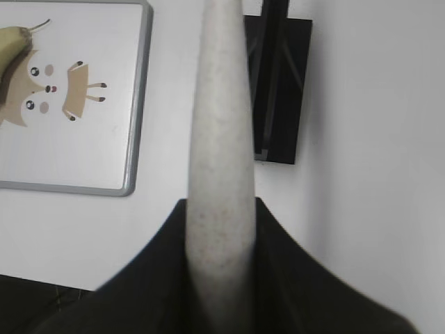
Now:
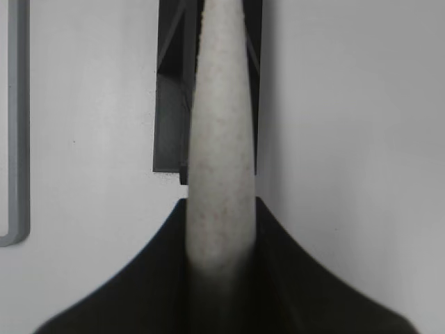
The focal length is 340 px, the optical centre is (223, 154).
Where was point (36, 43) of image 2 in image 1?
[149, 69]
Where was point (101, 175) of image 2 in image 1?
[182, 158]
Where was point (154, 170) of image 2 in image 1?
hidden
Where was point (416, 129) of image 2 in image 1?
[421, 140]
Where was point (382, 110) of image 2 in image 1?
[393, 124]
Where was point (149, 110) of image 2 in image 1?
hidden
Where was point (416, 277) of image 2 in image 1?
[417, 257]
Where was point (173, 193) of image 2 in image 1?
hidden
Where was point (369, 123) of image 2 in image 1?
[382, 133]
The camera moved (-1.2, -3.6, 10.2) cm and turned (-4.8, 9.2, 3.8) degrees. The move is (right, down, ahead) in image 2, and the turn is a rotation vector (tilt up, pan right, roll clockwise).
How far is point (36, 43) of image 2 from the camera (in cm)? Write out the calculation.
In image 1: (149, 69)
Lens distortion: small
With the camera's turn undone = (149, 69) rotated by (4.8, -9.2, -3.8) degrees = (79, 40)
Shift in x = 79 - 36 = 43 px
Pixels from centre = 79 - 223 = -144 px
Depth = (focal length × move right - pixels from centre × move ahead) / shift = (340 × (-1.2) - (-144) × 10.2) / 43 = (-408 - (-1468.8)) / 43 = 1060.8 / 43 = 24.7 cm
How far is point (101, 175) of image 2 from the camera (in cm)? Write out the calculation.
In image 1: (182, 158)
Lens distortion: small
With the camera's turn undone = (182, 158) rotated by (4.8, -9.2, -3.8) degrees = (124, 134)
Shift in y = 134 - 175 = -41 px
Pixels from centre = 134 - 154 = -20 px
Depth = (focal length × move down - pixels from centre × move ahead) / shift = (340 × (-3.6) - (-20) × 10.2) / (-41) = (-1224 - (-204)) / (-41) = -1020 / (-41) = 24.9 cm
